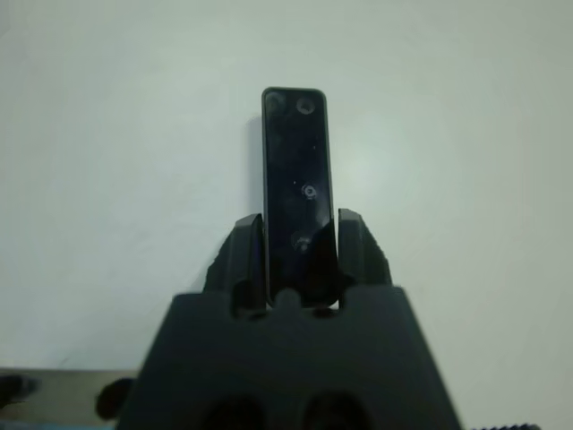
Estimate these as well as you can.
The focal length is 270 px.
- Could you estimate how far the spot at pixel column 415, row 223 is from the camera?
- 13.0 cm, roughly.
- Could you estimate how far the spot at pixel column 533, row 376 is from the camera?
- 13.2 cm, roughly.
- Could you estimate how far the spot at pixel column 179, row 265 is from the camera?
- 10.7 cm, roughly.
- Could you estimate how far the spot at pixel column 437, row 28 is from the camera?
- 14.9 cm, roughly.
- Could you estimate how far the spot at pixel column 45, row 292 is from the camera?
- 9.6 cm, roughly.
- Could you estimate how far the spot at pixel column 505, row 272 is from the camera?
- 13.7 cm, roughly.
